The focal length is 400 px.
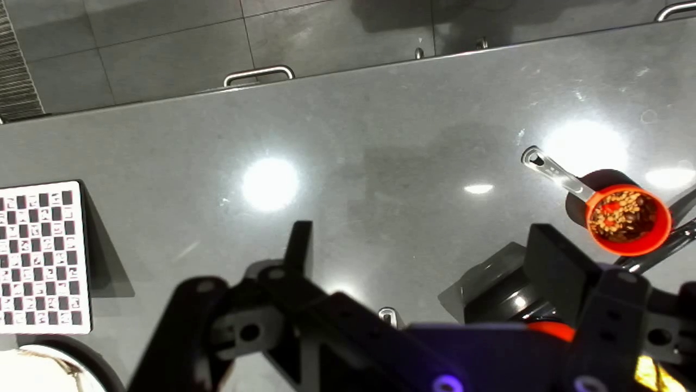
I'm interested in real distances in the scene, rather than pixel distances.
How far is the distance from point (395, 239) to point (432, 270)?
5.6 cm

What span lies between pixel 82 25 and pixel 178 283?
3.931 feet

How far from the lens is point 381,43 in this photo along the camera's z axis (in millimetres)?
1125

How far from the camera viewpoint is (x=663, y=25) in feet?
1.11

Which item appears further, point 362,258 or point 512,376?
point 362,258

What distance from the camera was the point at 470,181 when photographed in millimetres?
416

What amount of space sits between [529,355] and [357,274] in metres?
0.39

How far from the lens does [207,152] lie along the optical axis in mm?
465

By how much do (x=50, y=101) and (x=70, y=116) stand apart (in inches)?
46.66

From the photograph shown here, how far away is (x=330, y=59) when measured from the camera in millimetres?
1168

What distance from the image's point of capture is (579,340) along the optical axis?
8.3 cm

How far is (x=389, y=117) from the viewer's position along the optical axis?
1.345 feet

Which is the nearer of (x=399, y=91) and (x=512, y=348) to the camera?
(x=512, y=348)

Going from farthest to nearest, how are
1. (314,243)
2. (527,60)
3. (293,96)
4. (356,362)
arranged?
(314,243) → (293,96) → (527,60) → (356,362)

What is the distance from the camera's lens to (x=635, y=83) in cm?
35.7

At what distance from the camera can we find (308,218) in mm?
465

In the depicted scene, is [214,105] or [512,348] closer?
[512,348]

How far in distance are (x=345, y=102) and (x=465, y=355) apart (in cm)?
35.5

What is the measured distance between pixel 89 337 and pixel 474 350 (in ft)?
2.24

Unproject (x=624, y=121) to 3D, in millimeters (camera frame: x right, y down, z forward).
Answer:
(255, -70, 369)

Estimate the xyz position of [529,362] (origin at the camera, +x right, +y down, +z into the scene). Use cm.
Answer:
(3.9, 3.5, 8.5)

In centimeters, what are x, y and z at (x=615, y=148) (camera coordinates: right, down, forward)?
(25.2, -4.6, 37.8)

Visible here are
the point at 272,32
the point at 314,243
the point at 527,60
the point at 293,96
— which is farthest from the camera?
the point at 272,32
